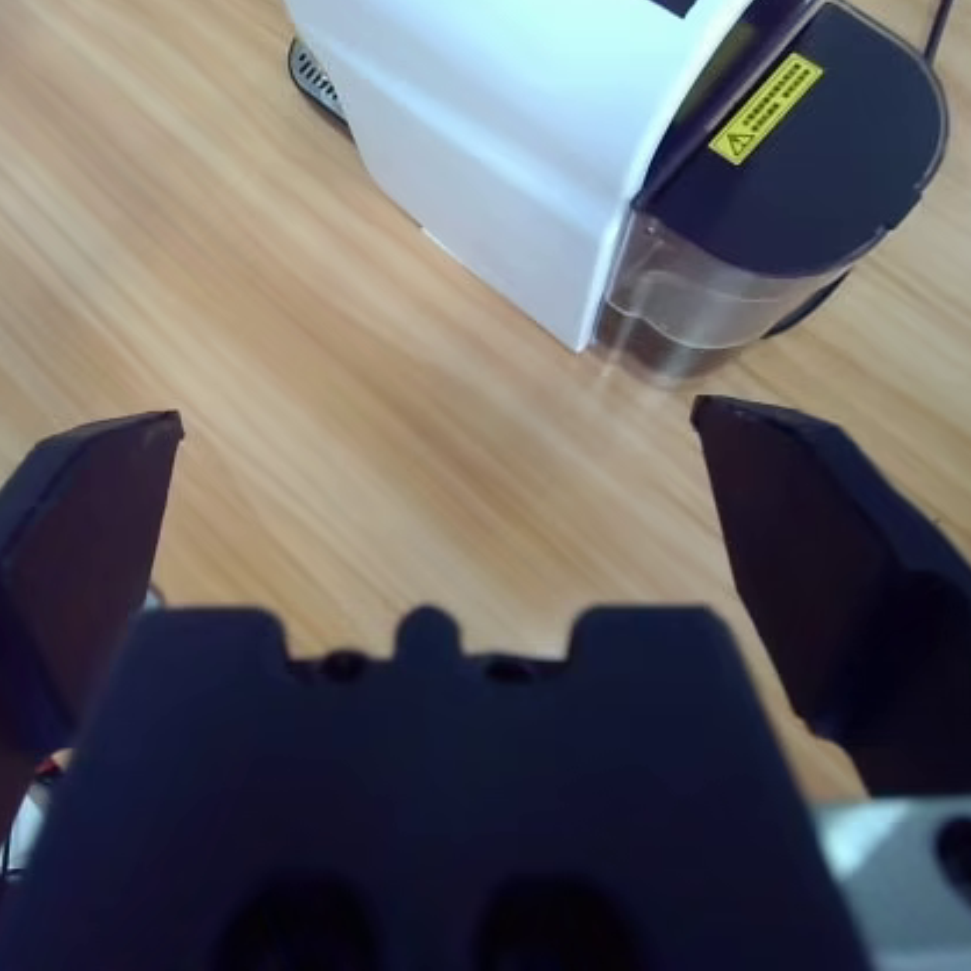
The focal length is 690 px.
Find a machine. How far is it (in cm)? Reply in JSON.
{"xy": [523, 66], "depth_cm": 22.5}
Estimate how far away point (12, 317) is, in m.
0.452
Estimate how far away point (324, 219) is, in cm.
43.4
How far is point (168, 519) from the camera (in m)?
0.415
